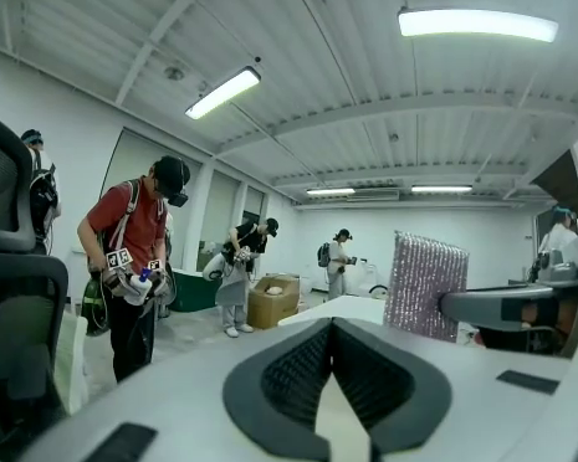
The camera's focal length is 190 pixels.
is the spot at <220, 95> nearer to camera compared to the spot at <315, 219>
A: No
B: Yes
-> B
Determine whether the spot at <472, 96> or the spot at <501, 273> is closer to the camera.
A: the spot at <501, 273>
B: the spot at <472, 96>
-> B
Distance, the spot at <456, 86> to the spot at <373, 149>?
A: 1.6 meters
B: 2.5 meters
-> A
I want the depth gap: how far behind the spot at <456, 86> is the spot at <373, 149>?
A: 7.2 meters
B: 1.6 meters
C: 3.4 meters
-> B
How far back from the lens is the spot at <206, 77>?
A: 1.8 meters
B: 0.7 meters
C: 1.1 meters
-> A
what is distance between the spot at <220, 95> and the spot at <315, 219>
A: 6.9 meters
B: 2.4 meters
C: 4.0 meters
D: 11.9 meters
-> C
